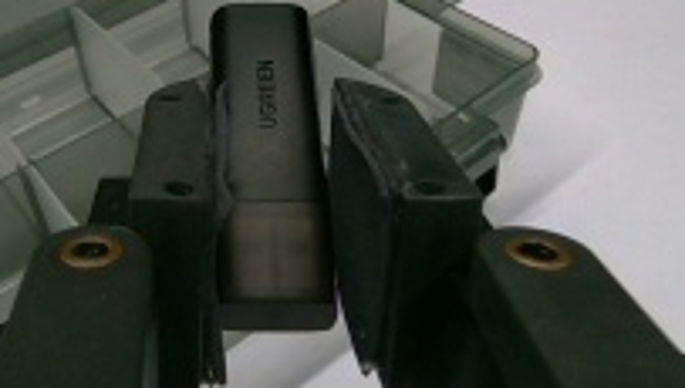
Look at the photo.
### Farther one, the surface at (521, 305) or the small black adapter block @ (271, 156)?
The small black adapter block @ (271, 156)

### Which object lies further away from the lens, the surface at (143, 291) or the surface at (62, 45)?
The surface at (62, 45)

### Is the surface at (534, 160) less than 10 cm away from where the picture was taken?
Nope

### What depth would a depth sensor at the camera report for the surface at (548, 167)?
26.0 cm

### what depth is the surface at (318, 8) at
29.2 cm

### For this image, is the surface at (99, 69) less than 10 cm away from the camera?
Nope

